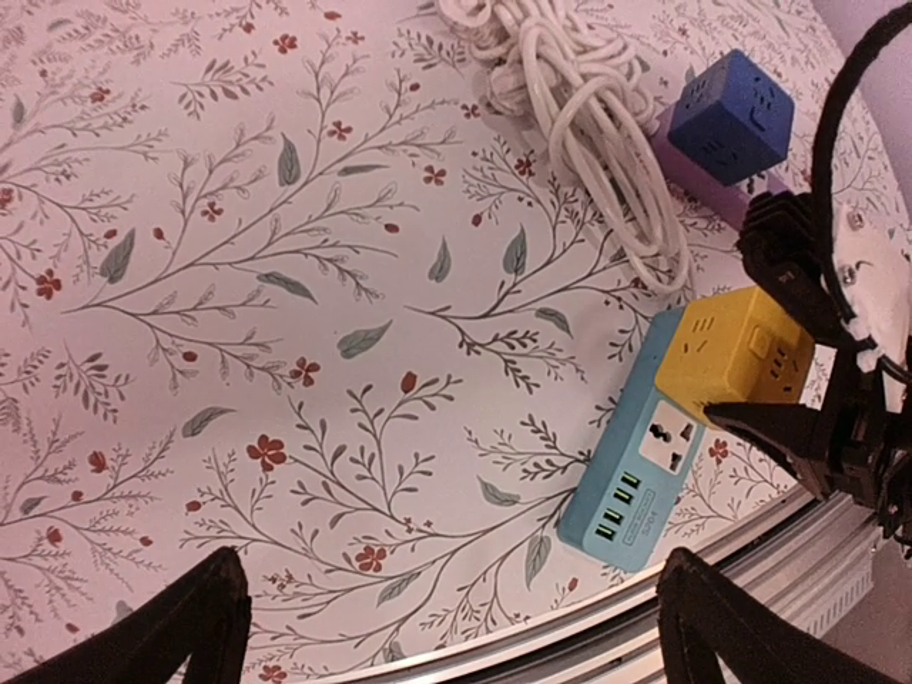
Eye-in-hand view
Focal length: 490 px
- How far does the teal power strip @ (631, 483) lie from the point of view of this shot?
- 9.6 inches
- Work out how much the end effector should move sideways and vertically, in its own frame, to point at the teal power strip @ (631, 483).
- 3.8 inches to the right; 3.5 inches down
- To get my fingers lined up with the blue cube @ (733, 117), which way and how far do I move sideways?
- 6.4 inches to the right
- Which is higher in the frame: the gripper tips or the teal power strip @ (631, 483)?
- the teal power strip @ (631, 483)
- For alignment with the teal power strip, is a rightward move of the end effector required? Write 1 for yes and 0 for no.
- 1
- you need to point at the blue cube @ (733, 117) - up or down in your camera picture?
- up
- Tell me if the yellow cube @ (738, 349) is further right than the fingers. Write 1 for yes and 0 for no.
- 1
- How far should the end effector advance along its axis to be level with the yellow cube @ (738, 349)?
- 4.6 inches
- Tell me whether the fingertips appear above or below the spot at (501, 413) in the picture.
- below
